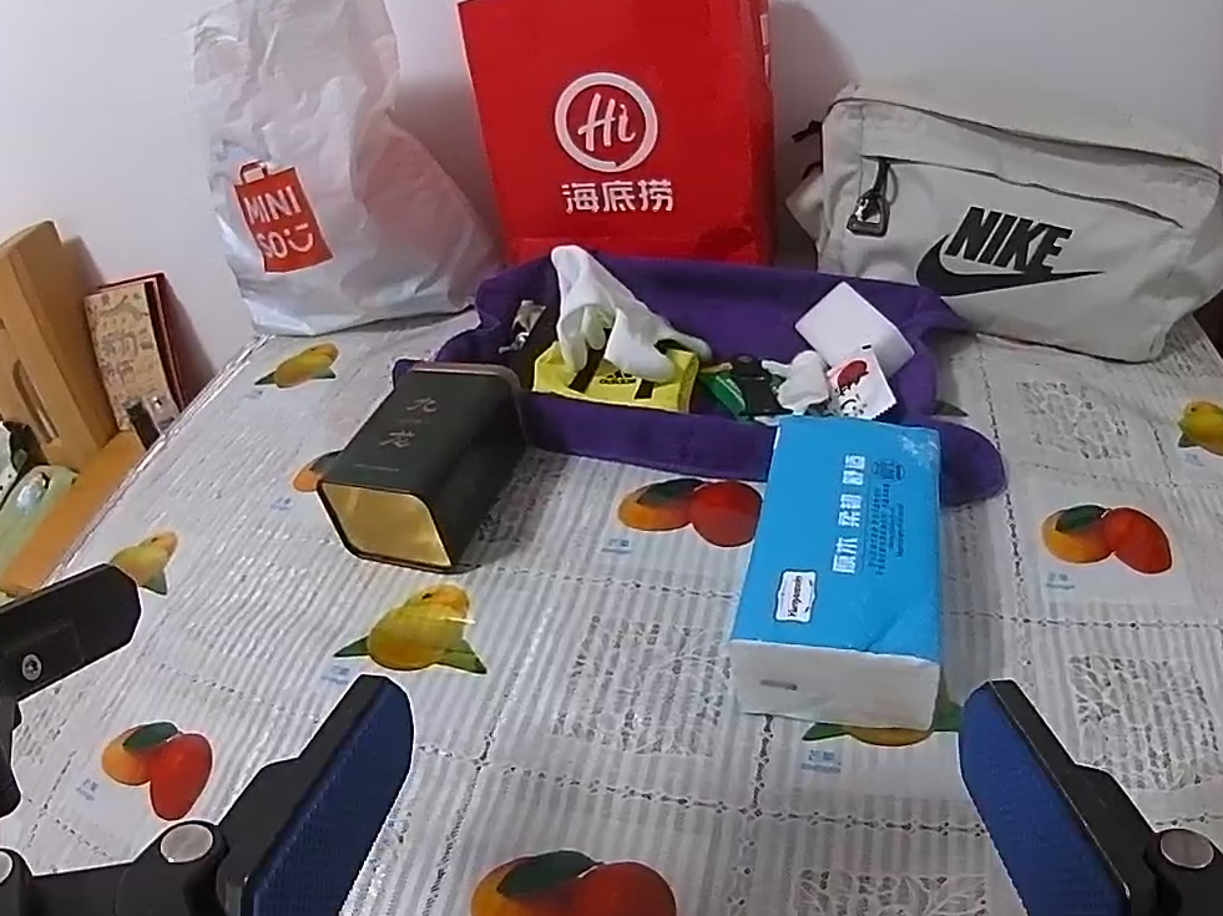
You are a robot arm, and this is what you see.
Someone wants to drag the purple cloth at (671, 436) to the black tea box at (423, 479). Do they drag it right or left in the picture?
Left

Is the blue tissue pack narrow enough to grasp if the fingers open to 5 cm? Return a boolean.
False

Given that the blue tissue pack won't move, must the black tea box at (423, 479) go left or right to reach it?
Right

